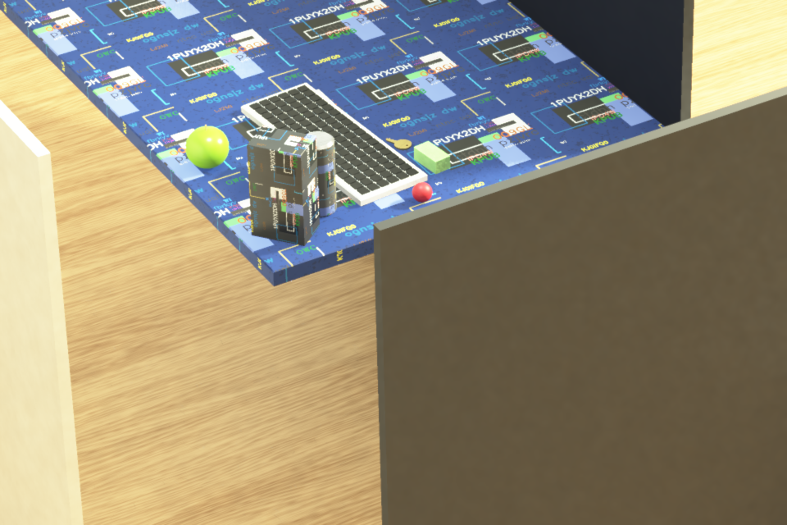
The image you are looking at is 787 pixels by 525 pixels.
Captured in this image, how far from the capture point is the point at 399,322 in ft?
16.97

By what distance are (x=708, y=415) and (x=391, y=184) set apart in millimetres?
629

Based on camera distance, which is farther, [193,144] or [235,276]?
[235,276]

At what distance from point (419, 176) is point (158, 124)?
47.6 cm

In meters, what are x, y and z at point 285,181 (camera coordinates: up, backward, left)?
(0.126, -5.495, 0.168)

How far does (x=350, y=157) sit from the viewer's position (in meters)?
5.73

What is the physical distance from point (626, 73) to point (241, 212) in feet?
2.36

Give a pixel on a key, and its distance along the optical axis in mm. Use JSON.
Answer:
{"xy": [400, 143], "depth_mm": 5791}

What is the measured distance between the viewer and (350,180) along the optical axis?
5.68 m

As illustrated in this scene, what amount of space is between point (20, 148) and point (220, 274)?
1612 millimetres

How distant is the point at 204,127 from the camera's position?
5.73 meters

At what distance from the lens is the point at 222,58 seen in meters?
6.04

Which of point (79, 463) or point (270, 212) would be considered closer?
point (270, 212)

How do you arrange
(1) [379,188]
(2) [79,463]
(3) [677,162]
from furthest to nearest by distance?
(2) [79,463], (1) [379,188], (3) [677,162]

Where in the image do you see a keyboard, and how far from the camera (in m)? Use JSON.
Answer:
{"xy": [354, 143], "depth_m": 5.773}

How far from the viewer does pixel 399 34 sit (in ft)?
19.99

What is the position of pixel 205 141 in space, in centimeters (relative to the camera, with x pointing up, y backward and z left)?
(19.6, -570.6, 30.5)

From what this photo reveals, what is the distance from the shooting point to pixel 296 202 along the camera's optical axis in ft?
18.07

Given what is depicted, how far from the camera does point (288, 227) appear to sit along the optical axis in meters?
5.54
